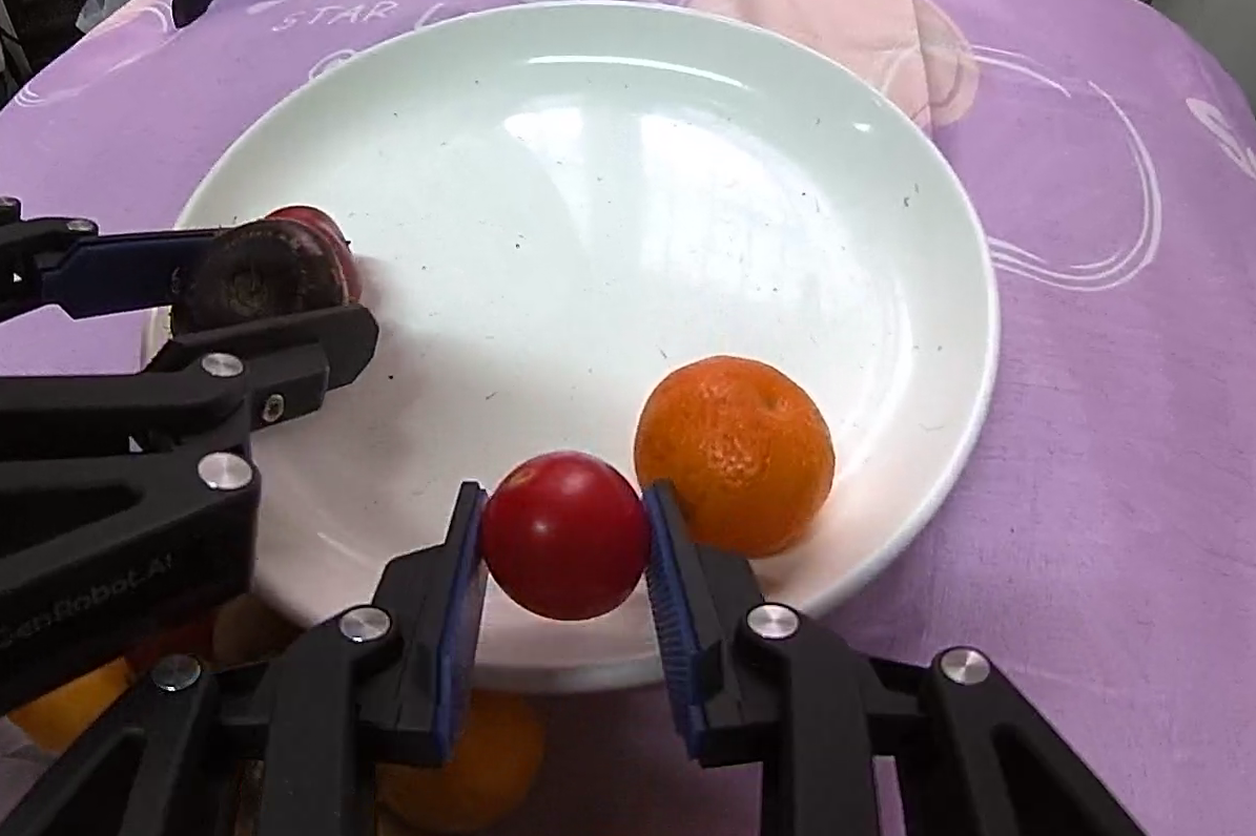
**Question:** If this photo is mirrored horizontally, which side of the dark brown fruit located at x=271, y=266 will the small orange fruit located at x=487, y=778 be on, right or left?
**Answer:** left

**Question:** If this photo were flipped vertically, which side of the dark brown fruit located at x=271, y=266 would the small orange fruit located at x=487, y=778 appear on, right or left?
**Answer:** right

